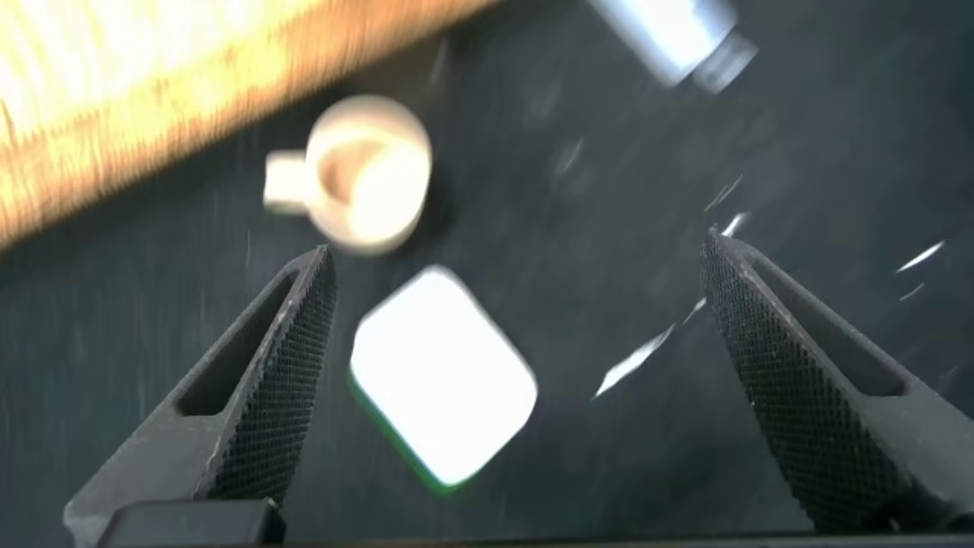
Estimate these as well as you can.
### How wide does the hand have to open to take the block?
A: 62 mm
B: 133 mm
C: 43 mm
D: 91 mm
D

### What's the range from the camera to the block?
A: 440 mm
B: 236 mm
B

